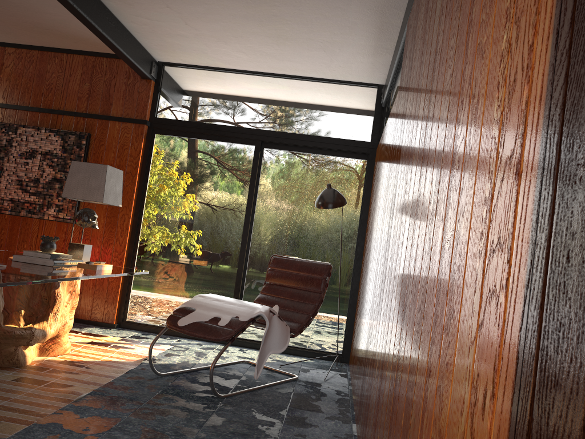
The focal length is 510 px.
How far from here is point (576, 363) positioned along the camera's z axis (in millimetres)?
472

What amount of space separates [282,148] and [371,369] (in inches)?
110

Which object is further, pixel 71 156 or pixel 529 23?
pixel 71 156

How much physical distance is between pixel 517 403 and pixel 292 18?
345 cm

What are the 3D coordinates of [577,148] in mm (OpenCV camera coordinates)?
(297, -74, 529)

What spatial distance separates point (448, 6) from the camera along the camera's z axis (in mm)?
1517

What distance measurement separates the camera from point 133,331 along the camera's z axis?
15.4ft

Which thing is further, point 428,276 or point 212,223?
point 212,223

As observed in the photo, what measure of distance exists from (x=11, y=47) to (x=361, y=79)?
3435 millimetres

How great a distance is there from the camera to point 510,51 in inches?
32.1

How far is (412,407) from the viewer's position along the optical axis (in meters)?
1.25

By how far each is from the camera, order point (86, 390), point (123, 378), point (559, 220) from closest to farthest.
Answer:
1. point (559, 220)
2. point (86, 390)
3. point (123, 378)

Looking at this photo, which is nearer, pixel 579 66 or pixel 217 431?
pixel 579 66

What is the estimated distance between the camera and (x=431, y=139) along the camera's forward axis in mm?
1520

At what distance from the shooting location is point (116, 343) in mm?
4111

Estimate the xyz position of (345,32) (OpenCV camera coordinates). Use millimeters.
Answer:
(393, -1373, 3730)

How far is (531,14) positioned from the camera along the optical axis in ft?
2.42

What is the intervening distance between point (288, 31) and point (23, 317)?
273 centimetres

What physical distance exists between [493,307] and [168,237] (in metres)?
4.32

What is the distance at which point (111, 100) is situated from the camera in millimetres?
4862

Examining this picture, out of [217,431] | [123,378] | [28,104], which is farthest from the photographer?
[28,104]

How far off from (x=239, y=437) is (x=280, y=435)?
0.23 m

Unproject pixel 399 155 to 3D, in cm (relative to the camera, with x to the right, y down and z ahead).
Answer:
(51, -30, 242)
